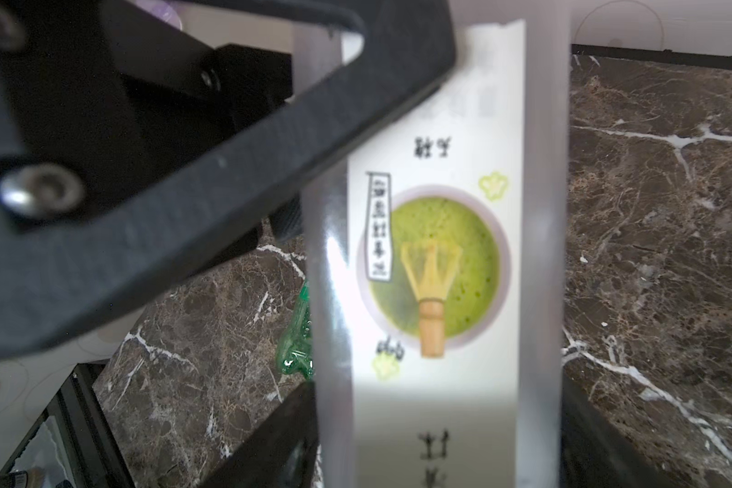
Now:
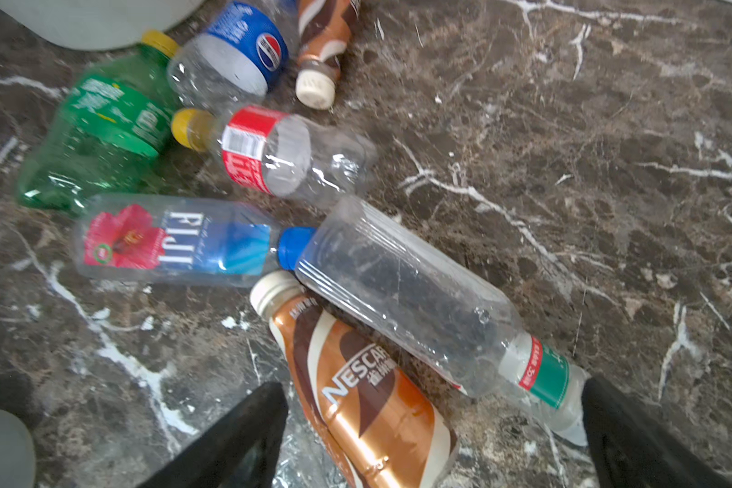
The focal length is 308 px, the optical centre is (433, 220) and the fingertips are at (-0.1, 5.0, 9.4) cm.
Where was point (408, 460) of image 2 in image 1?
out of view
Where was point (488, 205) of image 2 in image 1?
[656, 392]
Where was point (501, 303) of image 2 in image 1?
out of view
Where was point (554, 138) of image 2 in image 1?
out of view
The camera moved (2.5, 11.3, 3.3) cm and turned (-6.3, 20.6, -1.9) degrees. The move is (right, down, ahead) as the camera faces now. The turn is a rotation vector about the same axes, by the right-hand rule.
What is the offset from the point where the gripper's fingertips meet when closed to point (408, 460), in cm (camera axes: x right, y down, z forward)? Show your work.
Match in image 1: out of view, so can't triangulate
Depth by eye ≈ 15.8 cm
Right of the camera ≈ -1.3 cm
Down from the camera ≈ 11.6 cm
From the fingertips = (right, down, depth) - fingertips = (-1.3, 11.6, 15.8) - (-0.1, 5.0, 9.4) = (-1.2, 6.6, 6.4) cm
Between the fingers? no
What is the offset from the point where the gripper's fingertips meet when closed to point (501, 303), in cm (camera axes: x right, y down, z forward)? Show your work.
Match in image 1: out of view, so can't triangulate
Depth by eye ≈ 19.6 cm
Right of the camera ≈ 4.3 cm
Down from the camera ≈ 5.0 cm
From the fingertips = (right, down, depth) - fingertips = (4.3, 5.0, 19.6) - (-0.1, 5.0, 9.4) = (4.4, 0.0, 10.2) cm
Between the fingers? no
